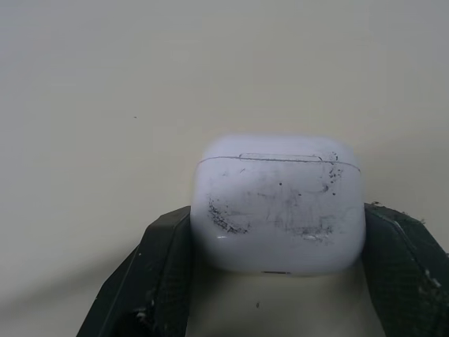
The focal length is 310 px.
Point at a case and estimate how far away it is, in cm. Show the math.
Pixel: (278, 206)
Endpoints: (192, 202), (363, 207)
Size in pixels = √((363 − 192)² + (207 − 202)²) = 171 px
Actual size ≈ 4.8 cm
Depth = focal length × actual size ÷ size in pixels = 310 × 4.8 ÷ 171 = 8.7 cm
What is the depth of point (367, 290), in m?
0.09
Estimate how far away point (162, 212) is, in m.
0.10
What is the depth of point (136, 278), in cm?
6.4
